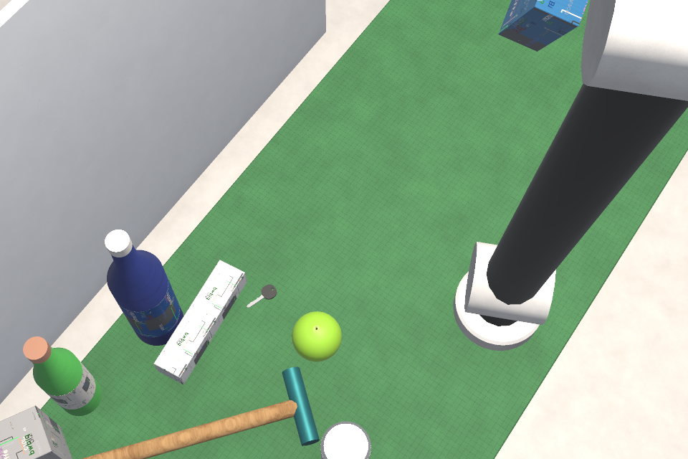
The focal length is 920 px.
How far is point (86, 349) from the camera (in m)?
2.009
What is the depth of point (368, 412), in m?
1.346
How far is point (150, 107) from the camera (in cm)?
180.5
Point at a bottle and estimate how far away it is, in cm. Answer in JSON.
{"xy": [142, 290], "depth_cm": 120.5}
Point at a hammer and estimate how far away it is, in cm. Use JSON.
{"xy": [231, 424], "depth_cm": 131.0}
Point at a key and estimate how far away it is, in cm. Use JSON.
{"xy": [265, 294], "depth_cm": 141.8}
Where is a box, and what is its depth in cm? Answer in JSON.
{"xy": [201, 322], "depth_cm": 135.8}
